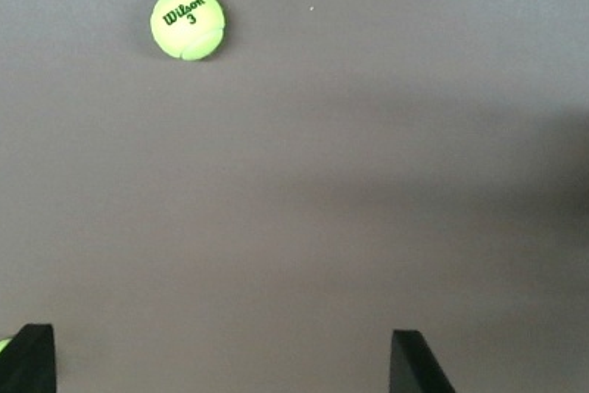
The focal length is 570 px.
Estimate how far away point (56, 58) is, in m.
0.580
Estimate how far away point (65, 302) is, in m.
0.633
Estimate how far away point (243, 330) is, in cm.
64.5
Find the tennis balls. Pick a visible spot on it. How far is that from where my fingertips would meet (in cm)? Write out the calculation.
Where the fingertips would meet: pixel (223, 361), depth ≈ 16.4 cm
Tennis balls: pixel (186, 24), depth ≈ 51.5 cm
Forward = object depth − fingertip depth = 51.5 − 16.4 = 35.1 cm
Right of the fingertips ≈ -5.6 cm
Down from the fingertips ≈ -17.2 cm
Distance = √(forward² + right² + down²) = √(35.1² + (-5.6)² + (-17.2)²) = 39.5 cm
